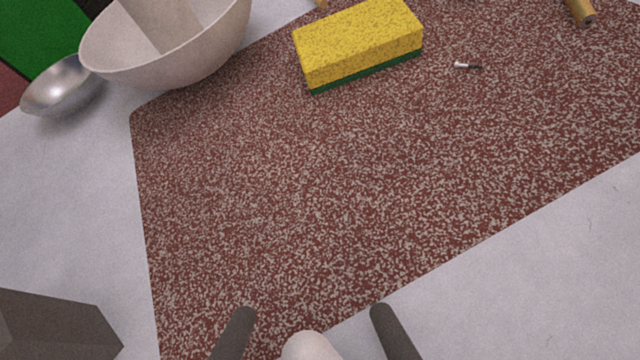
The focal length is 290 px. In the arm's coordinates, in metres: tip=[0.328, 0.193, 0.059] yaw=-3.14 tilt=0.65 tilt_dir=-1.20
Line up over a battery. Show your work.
Battery: at (582, 12)
Where the gripper would land if lowered straight down: (319, 317)
Offset right in the picture ~ 0.198 m
Offset up in the picture ~ 0.188 m
Picture right, in the arm's axes = (cos(yaw), sin(yaw)) = (cos(-3.14), sin(-3.14)) = (-1.000, -0.002)
Picture up, in the arm's axes = (-sin(yaw), cos(yaw)) = (0.002, -1.000)
Move = offset right * picture right + offset up * picture up = 0.198 * (-1.000, -0.002) + 0.188 * (0.002, -1.000) = (-0.198, -0.188) m
New position = tip + move = (0.328, 0.193) + (-0.198, -0.188) = (0.130, 0.005) m
Length of the move = sqrt((-0.198)**2 + (-0.188)**2) = 0.273 m
Already lined up (within 0.02 m)? 0.273 >= 0.02, so no
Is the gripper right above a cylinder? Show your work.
Cylinder: at (164, 21)
Where the gripper would land if lowered straight down: (319, 317)
Offset right in the picture ~ -0.125 m
Offset up in the picture ~ 0.253 m
Picture right, in the arm's axes = (cos(yaw), sin(yaw)) = (cos(-3.14), sin(-3.14)) = (-1.000, -0.002)
Picture up, in the arm's axes = (-sin(yaw), cos(yaw)) = (0.002, -1.000)
Move = offset right * picture right + offset up * picture up = -0.125 * (-1.000, -0.002) + 0.253 * (0.002, -1.000) = (0.126, -0.253) m
New position = tip + move = (0.328, 0.193) + (0.126, -0.253) = (0.454, -0.060) m
Length of the move = sqrt(0.126**2 + (-0.253)**2) = 0.283 m
Lined up (within 0.02 m)? 0.283 >= 0.02, so no
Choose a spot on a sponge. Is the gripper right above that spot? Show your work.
Sponge: at (357, 43)
Where the gripper would land if lowered straight down: (319, 317)
Offset right in the picture ~ 0.043 m
Offset up in the picture ~ 0.194 m
Picture right, in the arm's axes = (cos(yaw), sin(yaw)) = (cos(-3.14), sin(-3.14)) = (-1.000, -0.002)
Picture up, in the arm's axes = (-sin(yaw), cos(yaw)) = (0.002, -1.000)
Move = offset right * picture right + offset up * picture up = 0.043 * (-1.000, -0.002) + 0.194 * (0.002, -1.000) = (-0.043, -0.194) m
New position = tip + move = (0.328, 0.193) + (-0.043, -0.194) = (0.285, -0.001) m
Length of the move = sqrt((-0.043)**2 + (-0.194)**2) = 0.199 m
Lined up (within 0.02 m)? 0.199 >= 0.02, so no
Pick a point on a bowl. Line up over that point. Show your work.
Bowl: at (173, 68)
Where the gripper would land if lowered straight down: (319, 317)
Offset right in the picture ~ -0.109 m
Offset up in the picture ~ 0.196 m
Picture right, in the arm's axes = (cos(yaw), sin(yaw)) = (cos(-3.14), sin(-3.14)) = (-1.000, -0.002)
Picture up, in the arm's axes = (-sin(yaw), cos(yaw)) = (0.002, -1.000)
Move = offset right * picture right + offset up * picture up = -0.109 * (-1.000, -0.002) + 0.196 * (0.002, -1.000) = (0.109, -0.196) m
New position = tip + move = (0.328, 0.193) + (0.109, -0.196) = (0.437, -0.003) m
Length of the move = sqrt(0.109**2 + (-0.196)**2) = 0.224 m
Already lined up (within 0.02 m)? 0.224 >= 0.02, so no
